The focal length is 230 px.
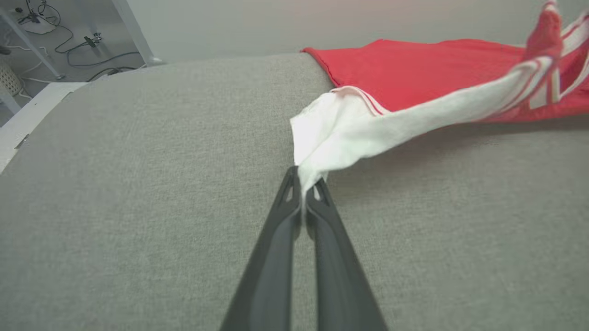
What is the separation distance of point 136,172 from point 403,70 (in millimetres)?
304

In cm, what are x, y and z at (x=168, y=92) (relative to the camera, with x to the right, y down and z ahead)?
(-14.7, -7.8, 26.2)

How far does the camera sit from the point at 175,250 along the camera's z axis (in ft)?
0.499

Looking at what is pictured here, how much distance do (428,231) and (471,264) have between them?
3.3 centimetres

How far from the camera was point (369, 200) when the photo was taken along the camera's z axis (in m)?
0.171

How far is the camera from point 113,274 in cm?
14.4

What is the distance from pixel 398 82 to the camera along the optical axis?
251 mm

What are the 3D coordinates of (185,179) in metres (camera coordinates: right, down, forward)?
(-0.089, 0.017, 0.186)

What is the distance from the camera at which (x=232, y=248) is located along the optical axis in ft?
0.499

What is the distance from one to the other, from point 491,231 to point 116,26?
1785 millimetres

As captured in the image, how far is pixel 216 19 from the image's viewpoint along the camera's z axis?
478 mm

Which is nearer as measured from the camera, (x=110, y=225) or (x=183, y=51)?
(x=110, y=225)

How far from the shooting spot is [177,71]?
0.968 feet

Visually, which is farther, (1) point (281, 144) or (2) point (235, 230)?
(1) point (281, 144)

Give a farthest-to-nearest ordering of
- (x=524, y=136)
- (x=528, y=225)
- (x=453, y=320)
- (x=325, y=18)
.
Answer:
(x=325, y=18) > (x=524, y=136) > (x=528, y=225) > (x=453, y=320)

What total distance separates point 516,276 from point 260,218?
0.586 feet

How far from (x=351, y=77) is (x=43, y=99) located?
797 millimetres

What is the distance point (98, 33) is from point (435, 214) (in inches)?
64.92

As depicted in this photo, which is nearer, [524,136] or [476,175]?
[476,175]

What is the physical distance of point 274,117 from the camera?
0.226m

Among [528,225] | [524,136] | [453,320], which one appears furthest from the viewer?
[524,136]

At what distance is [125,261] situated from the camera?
0.149 metres

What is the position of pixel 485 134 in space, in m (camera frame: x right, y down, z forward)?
(0.186, -0.023, 0.212)
